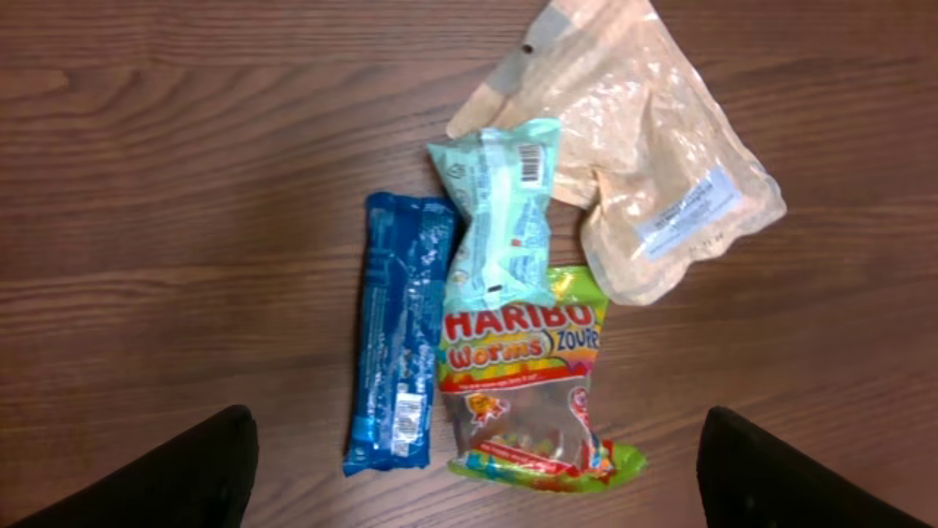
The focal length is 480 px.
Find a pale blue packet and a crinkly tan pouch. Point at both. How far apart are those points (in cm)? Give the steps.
Pale blue packet: at (496, 163), depth ≈ 29.1 cm
Crinkly tan pouch: at (660, 169), depth ≈ 32.7 cm
Offset in the image plane ≈ 11.5 cm
Depth offset = 32.7 − 29.1 = 3.6 cm
Total distance = √(offset in the image plane² + depth offset²) = √(11.5² + 3.6²) = 12.1 cm
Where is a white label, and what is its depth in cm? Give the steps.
Location: (711, 198)
Opposite edges: (643, 248), (731, 182)
Size in pixels = √((731 − 643)² + (248 − 182)²) = 110 px
Actual size ≈ 7.6 cm
Distance = focal length × actual size / size in pixels = 480 × 7.6 / 110 = 33.2 cm
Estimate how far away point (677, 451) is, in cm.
40.9
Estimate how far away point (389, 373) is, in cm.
32.1
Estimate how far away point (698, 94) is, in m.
0.331
